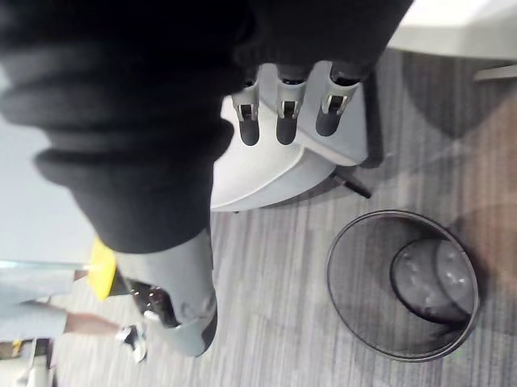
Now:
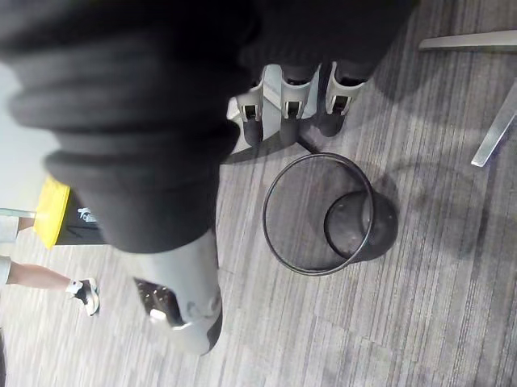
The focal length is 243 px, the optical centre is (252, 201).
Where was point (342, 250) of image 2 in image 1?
[417, 308]
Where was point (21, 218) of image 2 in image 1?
[76, 270]
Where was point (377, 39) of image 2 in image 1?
on the gripper
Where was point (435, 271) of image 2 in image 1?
out of view
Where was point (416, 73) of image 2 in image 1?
[477, 105]
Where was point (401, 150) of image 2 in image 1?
[475, 190]
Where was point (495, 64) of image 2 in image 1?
out of view
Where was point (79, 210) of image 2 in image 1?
hidden
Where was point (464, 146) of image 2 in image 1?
out of view
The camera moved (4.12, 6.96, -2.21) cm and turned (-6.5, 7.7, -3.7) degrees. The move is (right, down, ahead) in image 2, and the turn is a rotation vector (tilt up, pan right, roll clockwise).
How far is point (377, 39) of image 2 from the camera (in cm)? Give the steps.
Match in image 1: it moves with the camera, so can't triangulate
Depth ≈ 5.8 cm
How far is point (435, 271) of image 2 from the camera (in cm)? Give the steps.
Match in image 1: out of view, so can't triangulate
Depth ≈ 51.5 cm
